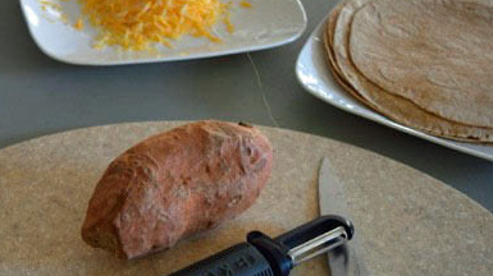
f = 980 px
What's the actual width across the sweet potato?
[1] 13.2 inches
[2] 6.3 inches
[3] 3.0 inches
3
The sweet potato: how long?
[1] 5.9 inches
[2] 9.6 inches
1
